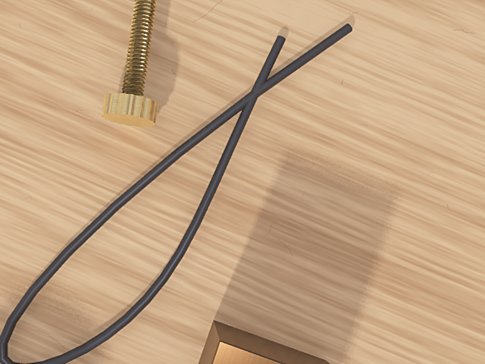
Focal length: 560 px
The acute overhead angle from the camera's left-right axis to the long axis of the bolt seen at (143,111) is 83 degrees.
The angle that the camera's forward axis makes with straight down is 8 degrees.
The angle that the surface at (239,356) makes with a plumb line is 90 degrees.
